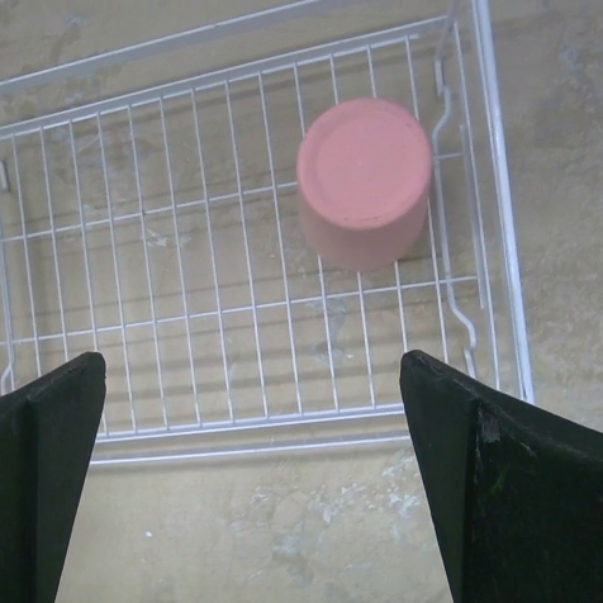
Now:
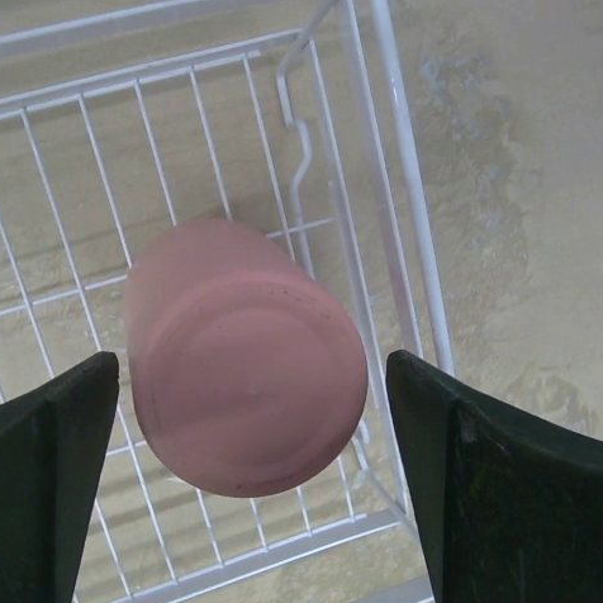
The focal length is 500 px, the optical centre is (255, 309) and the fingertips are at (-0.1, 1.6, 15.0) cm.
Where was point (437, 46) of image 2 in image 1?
[578, 36]
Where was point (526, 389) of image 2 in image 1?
out of view
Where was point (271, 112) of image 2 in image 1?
[428, 87]
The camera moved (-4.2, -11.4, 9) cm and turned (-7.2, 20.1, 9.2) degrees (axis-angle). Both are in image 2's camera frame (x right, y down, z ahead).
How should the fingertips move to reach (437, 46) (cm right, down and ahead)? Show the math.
Same point in image 1: (578, 36)
Lens distortion: small
With the camera's turn undone = (578, 36) rotated by (7.2, -20.1, -9.2) degrees = (337, -41)
Shift in x = 337 − 437 = -100 px
Pixels from centre = 337 − 255 = 82 px
Depth = (focal length × move right − pixels from centre × move ahead) / shift = (500 × (-4.2) − 82 × 9) / (-100) = (-2100 − 738) / (-100) = -2838 / (-100) = 28.4 cm
Right of the camera ≈ 10.5 cm
Down from the camera ≈ -15.2 cm
Offset = (right, down, depth) − fingertips = (10.5, -15.2, 28.4) − (-0.1, 1.6, 15.0) = (10.6, -16.8, 13.4) cm
Between the fingers? no
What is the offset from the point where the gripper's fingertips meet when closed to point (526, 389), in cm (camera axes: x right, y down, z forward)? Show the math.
Same point in image 1: out of view, so can't triangulate
Estimated depth ≈ 33.7 cm
Right of the camera ≈ 18.5 cm
Down from the camera ≈ 5.5 cm
Offset = (right, down, depth) − fingertips = (18.5, 5.5, 33.7) − (-0.1, 1.6, 15.0) = (18.6, 3.9, 18.7) cm
Between the fingers? no
